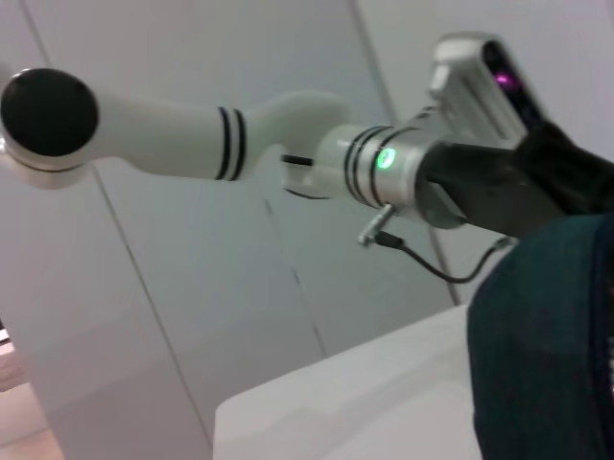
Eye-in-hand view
In the depth comparison of the spot at pixel (195, 430) and the spot at pixel (597, 41), the closer one is the spot at pixel (597, 41).
In this image, the depth of the spot at pixel (41, 287) is roughly 1.38 m.
The image puts the spot at pixel (311, 45) at a depth of 1.32 m.
Straight-line distance, the spot at pixel (41, 287) to the spot at pixel (311, 45): 0.84 m.
The spot at pixel (68, 401) appears at a camera distance of 1.41 m.
Along the camera's viewing axis, the spot at pixel (98, 194) is 1.36 m out.
The spot at pixel (202, 37) appears at a camera distance of 1.33 m.
